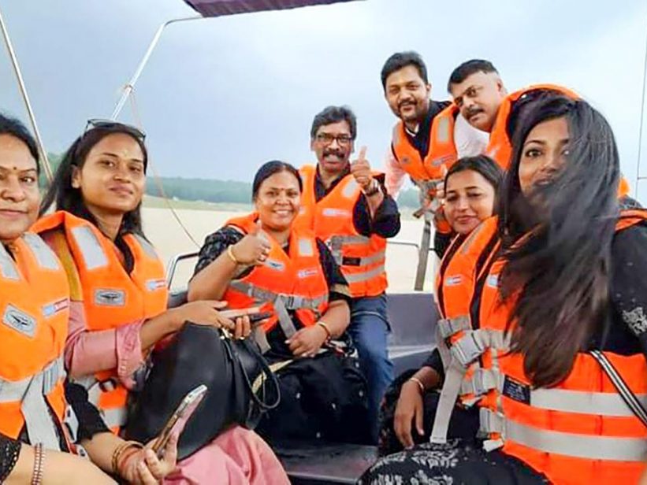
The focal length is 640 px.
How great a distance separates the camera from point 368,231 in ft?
9.52

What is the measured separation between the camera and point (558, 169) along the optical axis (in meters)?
1.11

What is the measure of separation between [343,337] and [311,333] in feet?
1.06

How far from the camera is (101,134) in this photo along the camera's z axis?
1.65 meters

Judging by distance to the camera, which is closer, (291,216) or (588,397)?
(588,397)

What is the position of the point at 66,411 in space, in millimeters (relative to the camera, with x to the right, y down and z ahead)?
(-513, 338, 1286)

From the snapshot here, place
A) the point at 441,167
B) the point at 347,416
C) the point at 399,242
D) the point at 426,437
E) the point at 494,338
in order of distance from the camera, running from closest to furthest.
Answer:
the point at 494,338 → the point at 426,437 → the point at 347,416 → the point at 441,167 → the point at 399,242

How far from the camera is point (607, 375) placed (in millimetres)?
1057

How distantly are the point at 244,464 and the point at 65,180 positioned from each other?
2.79 feet

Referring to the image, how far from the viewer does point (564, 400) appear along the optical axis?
42.8 inches

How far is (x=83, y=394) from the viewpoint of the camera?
55.7 inches

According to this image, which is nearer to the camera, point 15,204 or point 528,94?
point 15,204

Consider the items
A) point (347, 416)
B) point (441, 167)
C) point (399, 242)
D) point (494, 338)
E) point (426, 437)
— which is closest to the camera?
point (494, 338)

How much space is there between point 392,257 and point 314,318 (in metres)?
2.54

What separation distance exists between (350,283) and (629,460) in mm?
1807

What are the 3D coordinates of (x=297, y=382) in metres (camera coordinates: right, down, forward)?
(-0.09, 0.46, 2.12)

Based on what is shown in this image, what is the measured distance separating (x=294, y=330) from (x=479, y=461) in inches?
45.0

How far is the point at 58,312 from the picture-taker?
49.7 inches

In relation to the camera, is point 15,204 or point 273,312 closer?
point 15,204

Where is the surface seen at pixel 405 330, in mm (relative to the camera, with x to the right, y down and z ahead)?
(446, 478, 3492)

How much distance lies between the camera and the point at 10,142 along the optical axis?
1193mm

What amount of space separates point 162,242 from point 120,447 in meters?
4.29

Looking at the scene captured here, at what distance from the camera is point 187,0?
356cm
